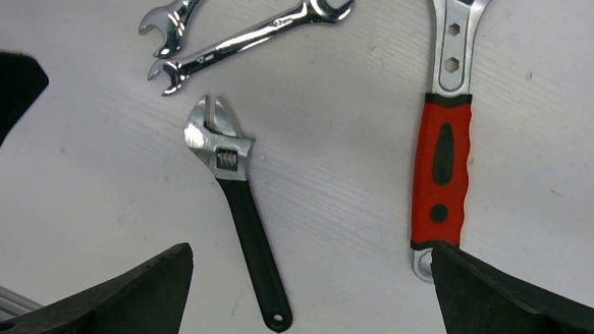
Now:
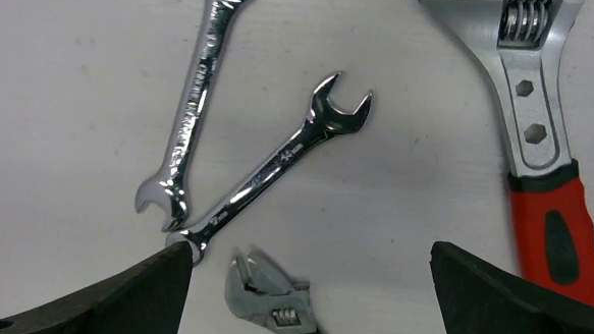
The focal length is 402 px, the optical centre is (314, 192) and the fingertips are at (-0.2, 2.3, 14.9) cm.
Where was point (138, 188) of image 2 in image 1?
[147, 12]
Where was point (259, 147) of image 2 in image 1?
[258, 13]
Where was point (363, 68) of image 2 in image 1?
out of view
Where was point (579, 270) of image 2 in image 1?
[451, 176]
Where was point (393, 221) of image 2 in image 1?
[336, 105]
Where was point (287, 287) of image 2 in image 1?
[238, 134]
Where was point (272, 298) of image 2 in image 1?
[223, 139]
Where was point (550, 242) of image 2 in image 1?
[439, 148]
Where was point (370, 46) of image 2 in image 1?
out of view
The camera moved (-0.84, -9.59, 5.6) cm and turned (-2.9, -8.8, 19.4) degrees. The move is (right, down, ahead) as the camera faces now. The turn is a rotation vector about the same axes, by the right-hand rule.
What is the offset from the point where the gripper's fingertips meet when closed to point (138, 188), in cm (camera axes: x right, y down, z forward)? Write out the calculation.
Same point in image 1: (147, 12)
Lens distortion: small
Without the rotation = (147, 12) rotated by (2.9, 8.8, -19.4) degrees = (162, 53)
Disparity in y = 53 - 188 = -135 px
Pixels from centre = 53 - 192 = -139 px
Depth = (focal length · move down - pixels from centre · move ahead) / disparity = (402 · (-9.59) - (-139) · 5.6) / (-135) = (-3855.18 - (-778.4)) / (-135) = -3076.78 / (-135) = 22.8 cm
Right of the camera = (x - centre x) · depth / focal length = (138 - 314) · 22.8 / 402 = -10.0 cm
Down from the camera = (y - centre y) · depth / focal length = (188 - 192) · 22.8 / 402 = -0.2 cm
Offset = (right, down, depth) - fingertips = (-10.0, -0.2, 22.8) - (-0.2, 2.3, 14.9) = (-9.8, -2.5, 7.9) cm
Between the fingers? no
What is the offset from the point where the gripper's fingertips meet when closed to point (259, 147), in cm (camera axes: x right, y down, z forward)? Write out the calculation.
Same point in image 1: (258, 13)
Lens distortion: small
Without the rotation = (258, 13) rotated by (2.9, 8.8, -19.4) degrees = (259, 11)
Disparity in y = 11 - 147 = -136 px
Pixels from centre = 11 - 192 = -181 px
Depth = (focal length · move down - pixels from centre · move ahead) / disparity = (402 · (-9.59) - (-181) · 5.6) / (-136) = (-3855.18 - (-1013.6)) / (-136) = -2841.58 / (-136) = 20.9 cm
Right of the camera = (x - centre x) · depth / focal length = (259 - 314) · 20.9 / 402 = -2.9 cm
Down from the camera = (y - centre y) · depth / focal length = (147 - 192) · 20.9 / 402 = -2.3 cm
Offset = (right, down, depth) - fingertips = (-2.9, -2.3, 20.9) - (-0.2, 2.3, 14.9) = (-2.7, -4.6, 6.0) cm
Between the fingers? no
